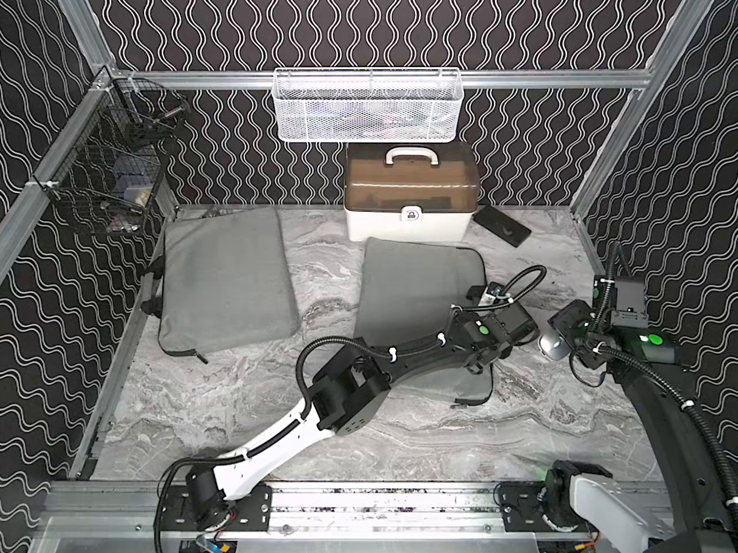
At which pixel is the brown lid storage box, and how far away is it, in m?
(410, 192), 1.129 m
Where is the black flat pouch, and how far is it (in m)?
(504, 228), 1.155 m
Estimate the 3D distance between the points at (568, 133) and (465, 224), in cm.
34.5
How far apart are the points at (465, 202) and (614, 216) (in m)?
0.396
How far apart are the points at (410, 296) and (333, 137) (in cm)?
40.4
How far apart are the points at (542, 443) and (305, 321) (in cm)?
54.9
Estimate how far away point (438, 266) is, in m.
1.064
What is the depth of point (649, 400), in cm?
49.9
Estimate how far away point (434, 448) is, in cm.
82.6
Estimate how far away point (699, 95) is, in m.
0.838
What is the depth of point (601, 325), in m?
0.637
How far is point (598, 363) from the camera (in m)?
0.712
